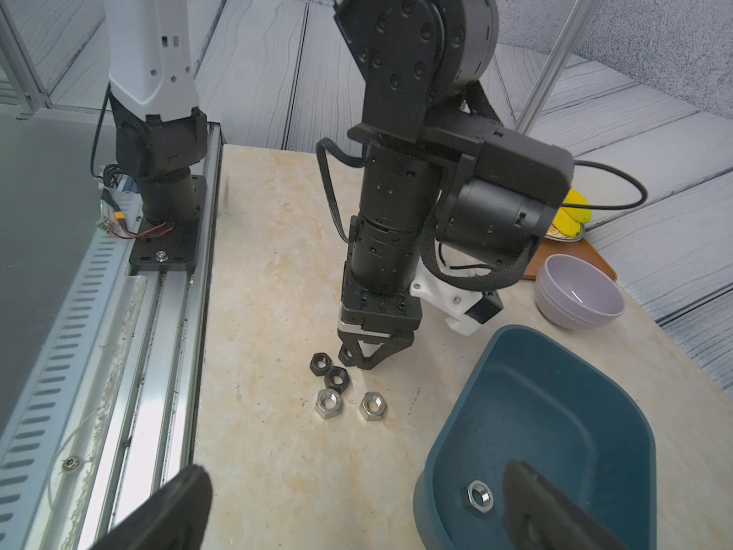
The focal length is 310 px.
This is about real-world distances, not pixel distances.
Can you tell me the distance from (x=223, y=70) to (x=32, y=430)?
596 mm

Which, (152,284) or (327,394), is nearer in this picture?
(327,394)

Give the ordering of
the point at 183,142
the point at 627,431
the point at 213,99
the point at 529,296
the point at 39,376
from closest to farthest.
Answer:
the point at 39,376, the point at 627,431, the point at 183,142, the point at 529,296, the point at 213,99

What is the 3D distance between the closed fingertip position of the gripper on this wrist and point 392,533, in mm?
203

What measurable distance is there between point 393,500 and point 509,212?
233 millimetres

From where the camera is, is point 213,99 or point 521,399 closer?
point 521,399

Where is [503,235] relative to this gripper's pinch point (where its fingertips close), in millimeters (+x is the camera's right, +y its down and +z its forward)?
(80, -76, 87)

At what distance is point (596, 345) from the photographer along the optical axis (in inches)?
17.39

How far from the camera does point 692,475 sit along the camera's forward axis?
1.093 ft

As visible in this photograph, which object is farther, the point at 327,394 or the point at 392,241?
the point at 327,394

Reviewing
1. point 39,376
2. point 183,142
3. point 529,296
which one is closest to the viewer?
point 39,376

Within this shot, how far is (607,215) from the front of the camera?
628 mm

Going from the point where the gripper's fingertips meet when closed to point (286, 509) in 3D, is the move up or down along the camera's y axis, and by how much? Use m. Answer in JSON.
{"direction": "down", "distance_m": 0.119}

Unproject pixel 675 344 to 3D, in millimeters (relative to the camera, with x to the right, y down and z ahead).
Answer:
(474, 100, 478)

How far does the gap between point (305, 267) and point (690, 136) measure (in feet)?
2.19

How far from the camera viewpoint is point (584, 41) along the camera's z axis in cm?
68.8

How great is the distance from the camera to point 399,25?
15.2cm

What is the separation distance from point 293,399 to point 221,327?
0.370 ft

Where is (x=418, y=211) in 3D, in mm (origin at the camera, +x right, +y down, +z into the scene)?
(34, -38, 209)

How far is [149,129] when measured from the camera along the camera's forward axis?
0.31 metres

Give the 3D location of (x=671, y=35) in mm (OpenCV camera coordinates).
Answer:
(521, -381, 565)

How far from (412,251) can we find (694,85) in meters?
0.65

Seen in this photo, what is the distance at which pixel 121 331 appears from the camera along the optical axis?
29.4cm

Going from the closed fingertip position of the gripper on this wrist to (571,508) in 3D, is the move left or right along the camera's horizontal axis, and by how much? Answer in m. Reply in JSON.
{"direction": "right", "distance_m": 0.050}

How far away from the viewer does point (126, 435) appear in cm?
24.7

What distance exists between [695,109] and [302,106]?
0.69 m

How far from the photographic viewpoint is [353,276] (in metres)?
0.26
